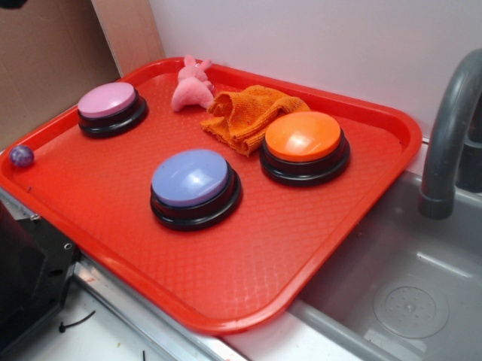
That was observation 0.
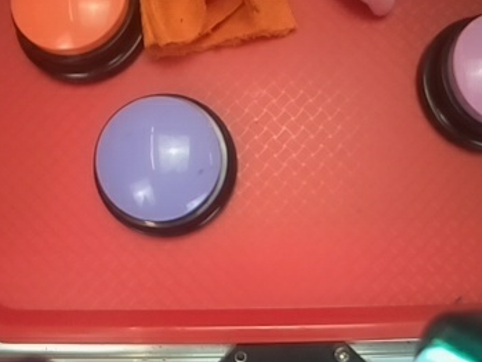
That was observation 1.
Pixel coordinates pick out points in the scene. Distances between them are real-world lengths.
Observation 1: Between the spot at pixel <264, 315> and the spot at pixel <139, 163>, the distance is 12 cm.
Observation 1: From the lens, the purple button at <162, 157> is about 25 cm away.
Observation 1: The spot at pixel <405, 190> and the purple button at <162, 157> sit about 15 cm from each other.
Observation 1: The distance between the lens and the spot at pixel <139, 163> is 25 cm.
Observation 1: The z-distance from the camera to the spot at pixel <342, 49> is 30 cm.
